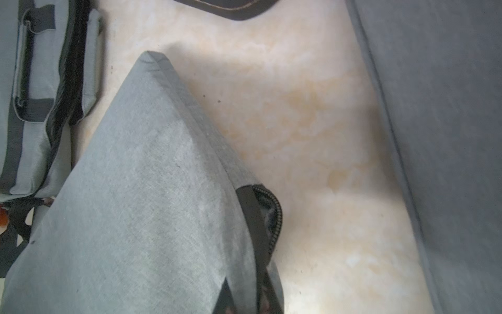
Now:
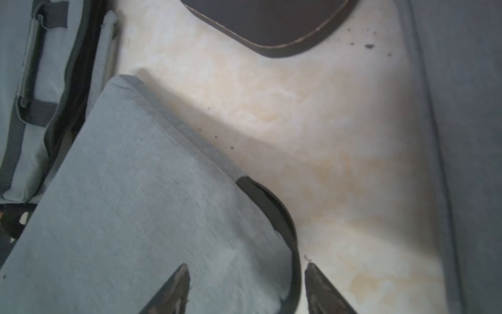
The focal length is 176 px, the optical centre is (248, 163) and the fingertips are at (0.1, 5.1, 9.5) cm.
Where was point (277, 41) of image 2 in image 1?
[244, 2]
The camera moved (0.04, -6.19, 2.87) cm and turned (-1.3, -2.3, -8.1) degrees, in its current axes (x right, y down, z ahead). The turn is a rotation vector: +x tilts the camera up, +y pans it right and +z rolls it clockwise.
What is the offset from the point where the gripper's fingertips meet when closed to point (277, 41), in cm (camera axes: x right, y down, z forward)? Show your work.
Match in image 1: (244, 2)
Lens distortion: small, but non-square pixels can throw off triangulation
Estimated depth ≈ 15.3 cm
Right of the camera ≈ 2.6 cm
Down from the camera ≈ -9.9 cm
Offset = (right, down, depth) - fingertips = (2.6, -9.9, 15.3) - (0.1, 5.1, 9.5) = (2.5, -15.0, 5.8) cm
Between the fingers? no
